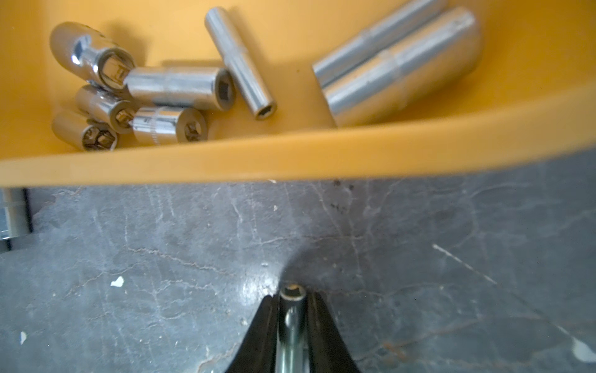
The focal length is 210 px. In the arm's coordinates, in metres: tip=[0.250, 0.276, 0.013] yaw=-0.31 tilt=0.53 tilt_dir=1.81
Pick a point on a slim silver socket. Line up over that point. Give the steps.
Slim silver socket: at (291, 303)
Where the gripper would land: (293, 305)
Error right in the picture ≈ 0.002 m
Error up in the picture ≈ 0.006 m
Picture right, in the arm's axes = (cos(yaw), sin(yaw)) = (cos(-0.31), sin(-0.31)) = (0.952, -0.305)
Picture up, in the arm's axes = (-sin(yaw), cos(yaw)) = (0.305, 0.952)
Move = error right × picture right + error up × picture up = 0.002 × (0.952, -0.305) + 0.006 × (0.305, 0.952) = (0.004, 0.005) m
Goal = tip + move = (0.250, 0.276) + (0.004, 0.005) = (0.254, 0.281) m
Length of the move = √(0.004² + 0.005²) = 0.006 m
Lined up before the move (within 0.02 m)? 0.006 < 0.02, so yes
